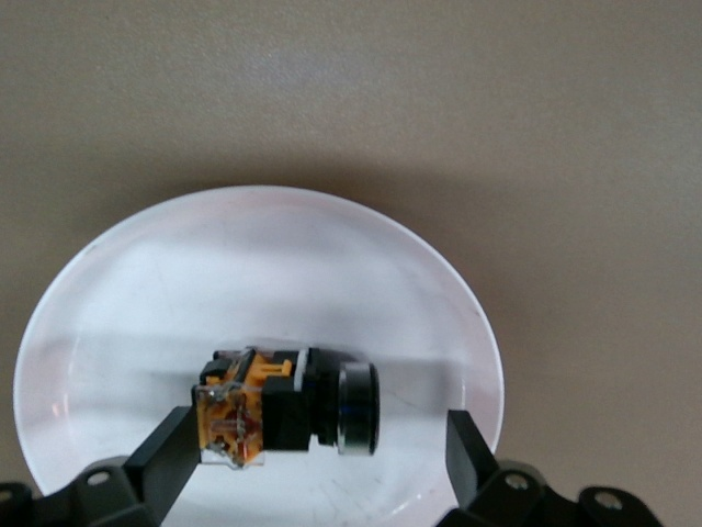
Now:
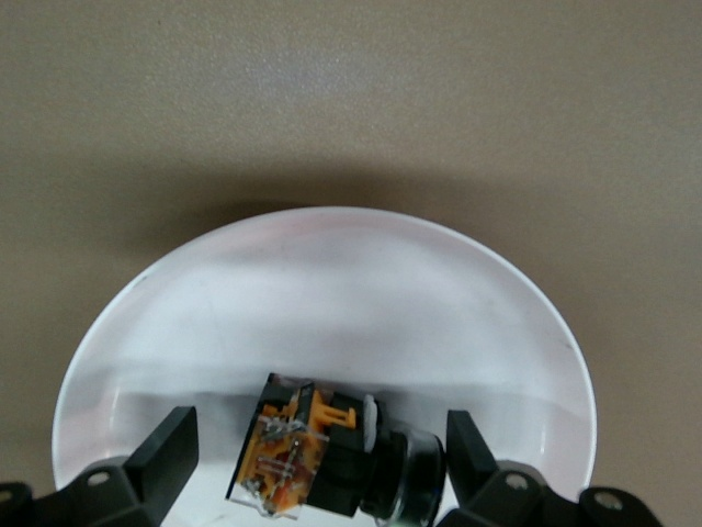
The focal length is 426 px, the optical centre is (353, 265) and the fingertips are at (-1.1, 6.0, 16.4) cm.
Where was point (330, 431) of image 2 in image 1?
[264, 383]
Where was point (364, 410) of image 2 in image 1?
[298, 358]
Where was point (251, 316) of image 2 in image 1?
[197, 286]
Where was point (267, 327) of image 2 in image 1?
[211, 296]
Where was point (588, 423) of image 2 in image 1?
[497, 383]
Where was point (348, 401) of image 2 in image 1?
[285, 355]
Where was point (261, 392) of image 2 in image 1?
[204, 365]
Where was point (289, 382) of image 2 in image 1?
[232, 354]
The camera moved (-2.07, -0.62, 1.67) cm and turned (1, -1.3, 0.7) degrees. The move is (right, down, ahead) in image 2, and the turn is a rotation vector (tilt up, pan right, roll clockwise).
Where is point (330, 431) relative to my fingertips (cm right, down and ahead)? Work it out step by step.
In image 1: (264, 383)
Lens distortion: small
Corrected for the turn = (264, 383) rotated by (-1, 1.3, -0.7) degrees = (275, 392)
Parallax in x = 275 - 330 = -55 px
Pixels from centre = 275 - 353 = -78 px
Depth = (focal length * move right - pixels from centre * move ahead) / parallax = (426 * (-2.07) - (-78) * 1.67) / (-55) = (-881.82 - (-130.26)) / (-55) = -751.56 / (-55) = 13.7 cm
Right of the camera = (x - centre x) * depth / focal length = (330 - 353) * 13.7 / 426 = -0.7 cm
Down from the camera = (y - centre y) * depth / focal length = (431 - 265) * 13.7 / 426 = 5.3 cm
From the fingertips = (right, down, depth) - fingertips = (-0.7, 5.3, 13.7) - (-1.1, 6.0, 16.4) = (0.4, -0.7, -2.7) cm
If I closed now, would that point be between the fingertips? maybe
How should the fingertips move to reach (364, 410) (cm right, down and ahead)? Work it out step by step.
In image 1: (298, 358)
Lens distortion: small
Corrected for the turn = (298, 358) rotated by (-1, 1.3, -0.7) degrees = (309, 366)
Parallax in x = 309 - 364 = -55 px
Pixels from centre = 309 - 353 = -44 px
Depth = (focal length * move right - pixels from centre * move ahead) / parallax = (426 * (-2.07) - (-44) * 1.67) / (-55) = (-881.82 - (-73.48)) / (-55) = -808.34 / (-55) = 14.7 cm
Right of the camera = (x - centre x) * depth / focal length = (364 - 353) * 14.7 / 426 = 0.4 cm
Down from the camera = (y - centre y) * depth / focal length = (410 - 265) * 14.7 / 426 = 5.0 cm
From the fingertips = (right, down, depth) - fingertips = (0.4, 5.0, 14.7) - (-1.1, 6.0, 16.4) = (1.5, -1.0, -1.7) cm
If I closed now, would that point be between the fingertips? maybe
